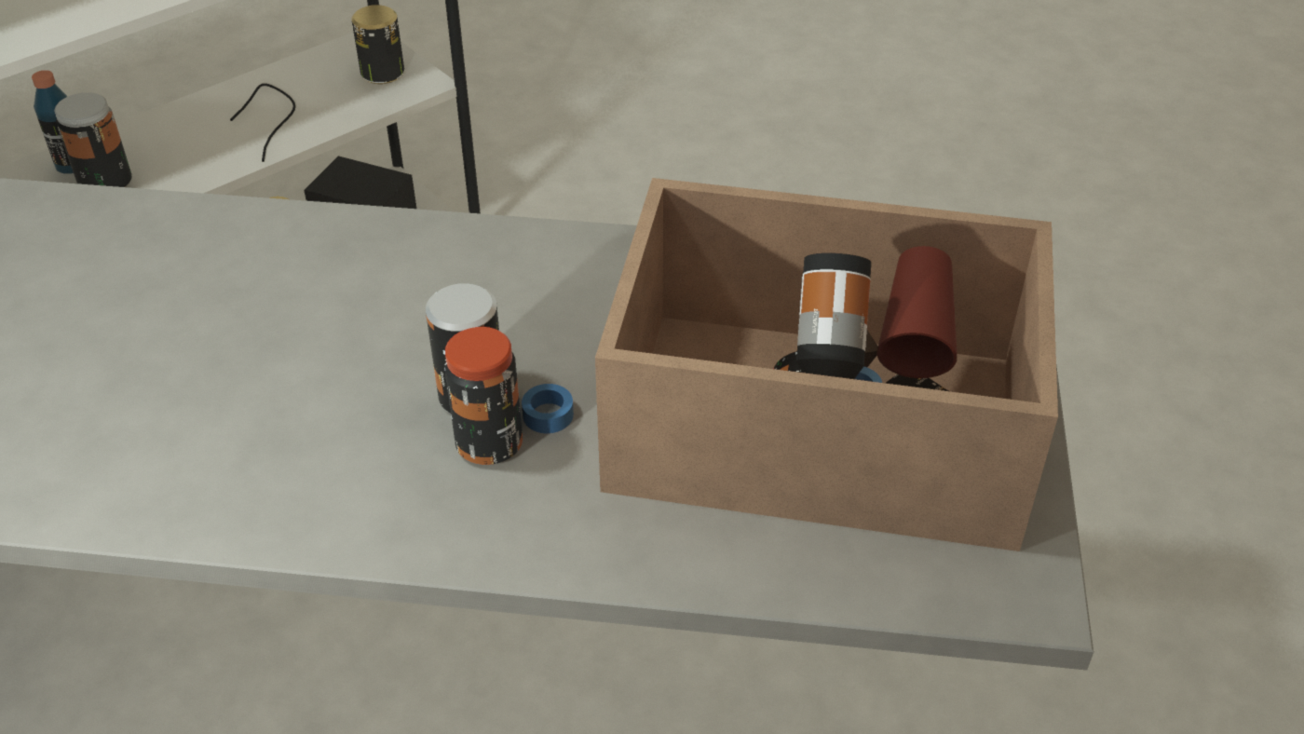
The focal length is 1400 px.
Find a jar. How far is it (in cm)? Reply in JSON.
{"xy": [483, 395], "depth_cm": 124.3}
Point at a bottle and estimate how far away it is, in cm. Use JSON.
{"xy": [834, 315], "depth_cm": 121.0}
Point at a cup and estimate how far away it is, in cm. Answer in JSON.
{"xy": [920, 315], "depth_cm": 124.2}
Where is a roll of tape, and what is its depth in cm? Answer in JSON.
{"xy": [550, 418], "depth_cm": 133.0}
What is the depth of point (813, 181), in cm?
267.7
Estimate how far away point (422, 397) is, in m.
1.378
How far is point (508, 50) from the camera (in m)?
3.024
